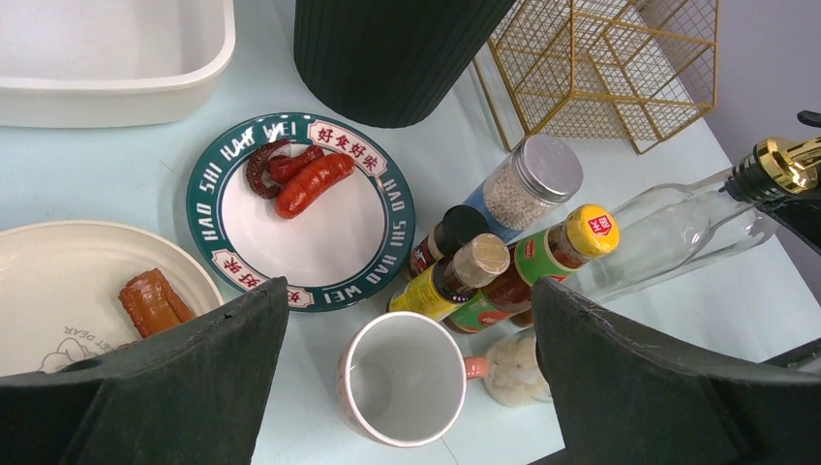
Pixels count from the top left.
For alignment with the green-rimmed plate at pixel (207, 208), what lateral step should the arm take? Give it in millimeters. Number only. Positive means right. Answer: -169
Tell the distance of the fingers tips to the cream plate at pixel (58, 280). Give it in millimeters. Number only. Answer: 288
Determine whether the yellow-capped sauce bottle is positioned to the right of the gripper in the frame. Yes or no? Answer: Yes.
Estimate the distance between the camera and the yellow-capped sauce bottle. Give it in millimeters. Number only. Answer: 247
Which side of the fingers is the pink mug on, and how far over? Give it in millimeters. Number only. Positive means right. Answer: -7
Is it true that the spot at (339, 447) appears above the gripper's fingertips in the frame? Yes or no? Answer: No.
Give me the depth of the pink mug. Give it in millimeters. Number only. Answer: 329
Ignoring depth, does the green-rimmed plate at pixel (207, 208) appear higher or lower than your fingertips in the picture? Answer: Higher.
